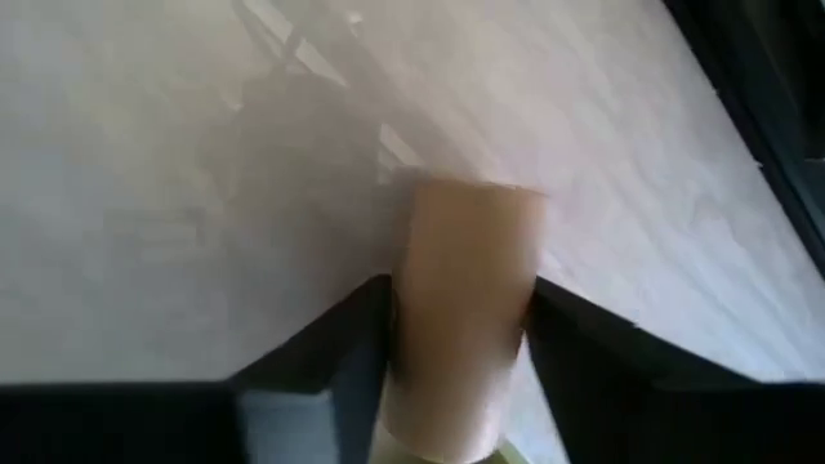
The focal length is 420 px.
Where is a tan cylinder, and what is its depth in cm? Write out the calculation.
Pixel: (465, 279)
Edges: (399, 308), (521, 334)
Size in pixels = √((521 - 399)² + (334 - 308)²) = 125 px
Actual size ≈ 2.8 cm
Distance from the camera = focal length · actual size / size in pixels = 420 · 2.8 / 125 = 9.4 cm
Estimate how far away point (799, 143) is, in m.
0.118
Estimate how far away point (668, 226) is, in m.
0.123
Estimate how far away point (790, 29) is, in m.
0.105
